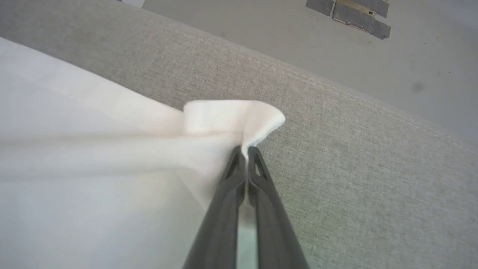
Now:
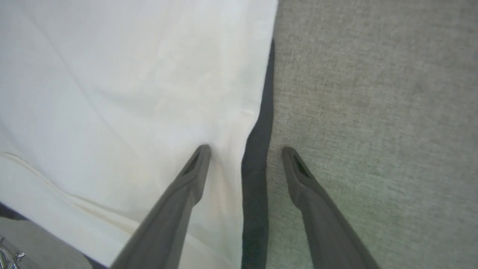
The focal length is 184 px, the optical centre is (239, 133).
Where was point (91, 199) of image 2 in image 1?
out of view
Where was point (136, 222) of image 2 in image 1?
out of view
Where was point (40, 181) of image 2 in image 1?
out of view
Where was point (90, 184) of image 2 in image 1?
out of view
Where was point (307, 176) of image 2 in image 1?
on the gripper
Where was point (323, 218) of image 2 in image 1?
on the gripper
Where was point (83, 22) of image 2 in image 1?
out of view
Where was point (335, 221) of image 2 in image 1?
on the gripper
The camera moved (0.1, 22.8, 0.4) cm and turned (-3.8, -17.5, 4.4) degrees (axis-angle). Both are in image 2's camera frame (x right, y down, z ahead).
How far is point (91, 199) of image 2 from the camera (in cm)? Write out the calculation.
Match in image 1: out of view, so can't triangulate
Depth ~ 13.2 cm
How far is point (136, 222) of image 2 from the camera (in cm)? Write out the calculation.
Match in image 1: out of view, so can't triangulate
Depth ~ 12.5 cm
